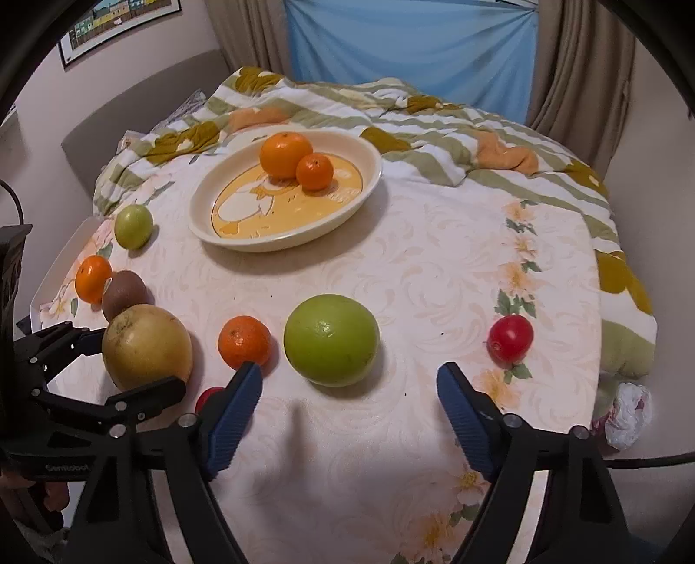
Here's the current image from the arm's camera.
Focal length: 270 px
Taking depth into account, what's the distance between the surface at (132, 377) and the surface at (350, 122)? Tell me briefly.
Somewhere around 0.817 m.
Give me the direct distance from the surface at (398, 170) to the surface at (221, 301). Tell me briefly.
My estimate is 0.428 m.
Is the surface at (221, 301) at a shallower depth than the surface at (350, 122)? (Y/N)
Y
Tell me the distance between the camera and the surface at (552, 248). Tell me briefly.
It's 0.200 m away.
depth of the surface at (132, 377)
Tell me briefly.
I'd estimate 0.117 m.
